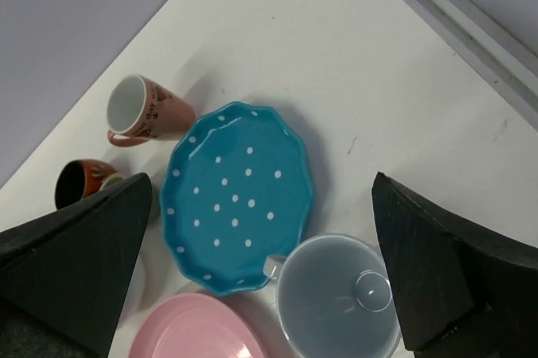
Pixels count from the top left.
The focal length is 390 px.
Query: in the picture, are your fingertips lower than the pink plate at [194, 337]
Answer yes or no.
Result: No.
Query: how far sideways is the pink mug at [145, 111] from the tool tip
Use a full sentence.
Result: To be in line with the pink mug at [145, 111], the fingertips should slide 13.1 cm left.
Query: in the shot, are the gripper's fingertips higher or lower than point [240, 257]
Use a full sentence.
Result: In the shot, the gripper's fingertips appear higher than point [240, 257].
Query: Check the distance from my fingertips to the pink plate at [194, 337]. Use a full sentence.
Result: The pink plate at [194, 337] sits 32.6 cm from the gripper's fingertips.
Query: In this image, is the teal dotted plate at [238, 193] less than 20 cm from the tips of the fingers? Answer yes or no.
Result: no
